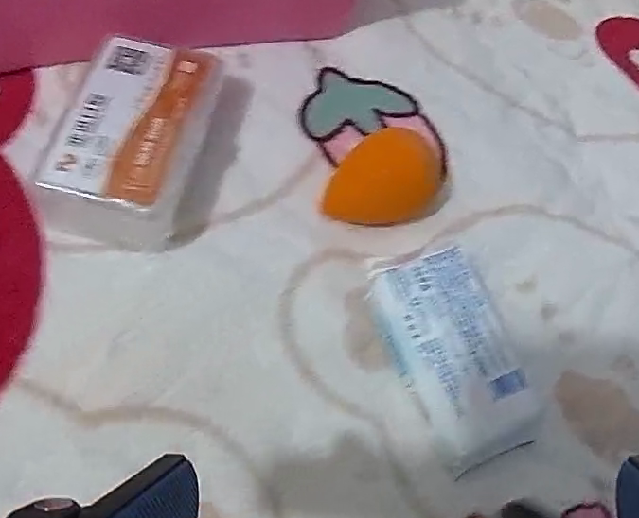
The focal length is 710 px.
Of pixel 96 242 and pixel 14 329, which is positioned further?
pixel 96 242

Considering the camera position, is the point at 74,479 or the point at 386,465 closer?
the point at 74,479

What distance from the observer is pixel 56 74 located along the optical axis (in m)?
0.313

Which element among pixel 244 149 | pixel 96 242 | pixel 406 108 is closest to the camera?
pixel 96 242

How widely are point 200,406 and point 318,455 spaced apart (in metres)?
0.047

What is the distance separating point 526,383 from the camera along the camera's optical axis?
265 mm

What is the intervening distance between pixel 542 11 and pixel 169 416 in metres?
0.332

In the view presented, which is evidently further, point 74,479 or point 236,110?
point 236,110

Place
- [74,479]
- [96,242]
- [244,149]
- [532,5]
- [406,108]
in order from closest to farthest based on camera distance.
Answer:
1. [74,479]
2. [96,242]
3. [244,149]
4. [406,108]
5. [532,5]

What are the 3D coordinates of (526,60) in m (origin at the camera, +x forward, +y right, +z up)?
(0.387, 0.118, 0.117)

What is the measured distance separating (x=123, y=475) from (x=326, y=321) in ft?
0.332

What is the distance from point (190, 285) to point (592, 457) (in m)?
0.182

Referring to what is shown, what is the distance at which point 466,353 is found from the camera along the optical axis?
0.267 meters

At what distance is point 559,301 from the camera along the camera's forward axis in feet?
1.021

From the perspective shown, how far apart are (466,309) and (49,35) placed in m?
0.219

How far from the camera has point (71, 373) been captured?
0.824 feet

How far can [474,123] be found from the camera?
1.155 feet

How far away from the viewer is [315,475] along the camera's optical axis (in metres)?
0.251

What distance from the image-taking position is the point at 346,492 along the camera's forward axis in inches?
9.85

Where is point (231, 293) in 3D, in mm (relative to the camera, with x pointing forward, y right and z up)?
(282, -35, -13)

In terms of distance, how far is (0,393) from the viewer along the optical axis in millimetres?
241

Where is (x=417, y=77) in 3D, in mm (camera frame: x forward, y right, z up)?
(359, 50, 95)

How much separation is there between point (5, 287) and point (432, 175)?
0.183 meters
